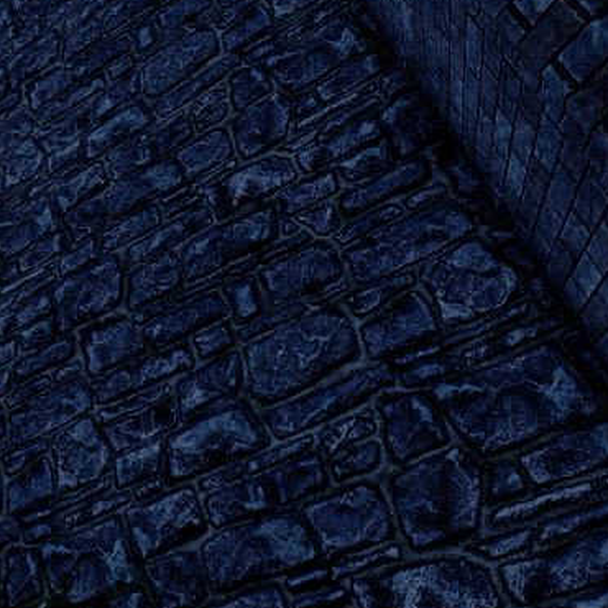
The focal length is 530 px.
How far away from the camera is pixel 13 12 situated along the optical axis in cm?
667

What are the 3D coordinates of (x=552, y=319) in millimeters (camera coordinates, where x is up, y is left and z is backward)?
(-110, -1620, -3822)

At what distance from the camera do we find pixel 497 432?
12.1ft

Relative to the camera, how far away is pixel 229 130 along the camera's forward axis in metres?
5.05

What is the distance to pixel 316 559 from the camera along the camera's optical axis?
367 centimetres

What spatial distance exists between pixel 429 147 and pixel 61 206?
3.69 meters

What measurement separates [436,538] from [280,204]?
2834mm

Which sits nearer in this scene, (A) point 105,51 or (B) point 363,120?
(B) point 363,120

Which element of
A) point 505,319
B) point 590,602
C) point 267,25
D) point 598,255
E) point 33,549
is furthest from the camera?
point 267,25

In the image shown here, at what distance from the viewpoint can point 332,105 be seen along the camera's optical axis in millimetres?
4824

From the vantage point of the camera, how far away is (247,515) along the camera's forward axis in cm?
387

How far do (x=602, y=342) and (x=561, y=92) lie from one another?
5.38 feet

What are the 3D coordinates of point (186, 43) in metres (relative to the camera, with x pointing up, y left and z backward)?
(2.79, 1.28, -5.57)

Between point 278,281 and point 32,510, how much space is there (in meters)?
2.97

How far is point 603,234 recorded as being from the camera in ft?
9.23

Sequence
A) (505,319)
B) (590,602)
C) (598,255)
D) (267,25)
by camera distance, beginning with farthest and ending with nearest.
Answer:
(267,25) → (505,319) → (590,602) → (598,255)

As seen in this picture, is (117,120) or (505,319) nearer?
(505,319)

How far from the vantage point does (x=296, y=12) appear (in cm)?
528

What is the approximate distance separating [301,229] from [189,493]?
235 centimetres

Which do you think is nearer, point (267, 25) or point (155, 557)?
point (155, 557)

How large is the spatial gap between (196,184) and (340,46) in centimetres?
182

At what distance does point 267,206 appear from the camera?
15.3 ft

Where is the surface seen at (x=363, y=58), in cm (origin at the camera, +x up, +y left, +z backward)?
(219, -49, -490)
